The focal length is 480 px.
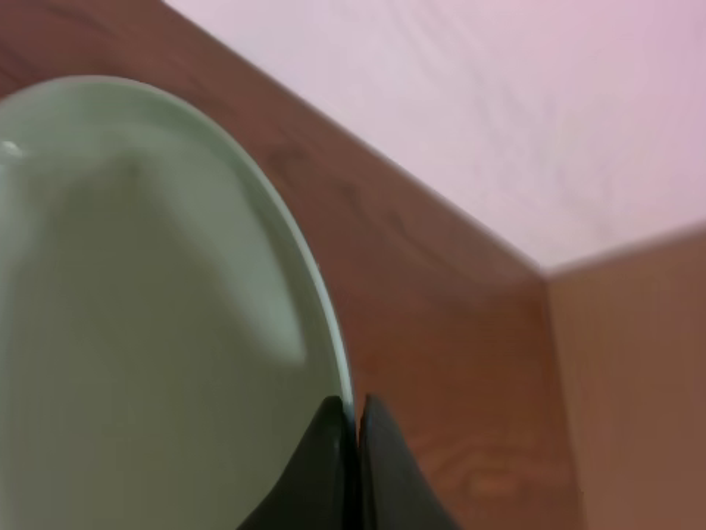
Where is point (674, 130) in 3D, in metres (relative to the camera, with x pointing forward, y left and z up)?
(0.526, -0.355, 0.149)

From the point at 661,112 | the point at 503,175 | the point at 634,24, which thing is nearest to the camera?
the point at 634,24

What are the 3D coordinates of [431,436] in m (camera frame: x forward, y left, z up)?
(0.476, -0.078, -0.171)

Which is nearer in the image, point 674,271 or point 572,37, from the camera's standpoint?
point 572,37

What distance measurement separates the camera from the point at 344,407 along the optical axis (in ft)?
0.283

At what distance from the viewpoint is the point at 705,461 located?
1.935 feet

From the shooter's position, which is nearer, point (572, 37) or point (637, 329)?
point (572, 37)

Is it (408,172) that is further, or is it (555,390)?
(555,390)

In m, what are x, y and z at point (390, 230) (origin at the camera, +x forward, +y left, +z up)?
(0.543, -0.042, 0.039)

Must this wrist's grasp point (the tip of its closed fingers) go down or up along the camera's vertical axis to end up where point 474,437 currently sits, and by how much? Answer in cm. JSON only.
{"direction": "down", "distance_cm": 15.6}

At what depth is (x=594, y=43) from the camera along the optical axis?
427mm

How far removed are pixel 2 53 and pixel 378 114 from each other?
327 millimetres

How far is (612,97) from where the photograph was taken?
1.591ft

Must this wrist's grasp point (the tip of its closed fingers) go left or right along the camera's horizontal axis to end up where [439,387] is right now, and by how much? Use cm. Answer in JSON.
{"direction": "right", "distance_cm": 9.3}

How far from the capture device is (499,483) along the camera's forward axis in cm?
53.3

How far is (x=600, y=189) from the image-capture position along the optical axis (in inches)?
24.45

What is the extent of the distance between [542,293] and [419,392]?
40.8 cm

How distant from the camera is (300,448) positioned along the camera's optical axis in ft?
0.234

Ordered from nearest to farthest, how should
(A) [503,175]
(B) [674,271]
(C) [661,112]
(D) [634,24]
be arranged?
(D) [634,24] < (C) [661,112] < (A) [503,175] < (B) [674,271]

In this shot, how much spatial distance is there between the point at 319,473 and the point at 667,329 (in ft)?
2.474

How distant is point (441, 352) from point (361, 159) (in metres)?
0.237

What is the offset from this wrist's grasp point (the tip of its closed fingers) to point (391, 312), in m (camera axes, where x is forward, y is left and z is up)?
(0.401, -0.041, -0.015)

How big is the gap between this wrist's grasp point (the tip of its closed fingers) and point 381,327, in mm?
384

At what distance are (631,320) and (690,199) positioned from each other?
18.7cm

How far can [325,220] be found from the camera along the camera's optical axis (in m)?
0.468

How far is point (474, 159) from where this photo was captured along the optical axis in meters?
0.572

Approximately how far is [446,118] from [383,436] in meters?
0.483
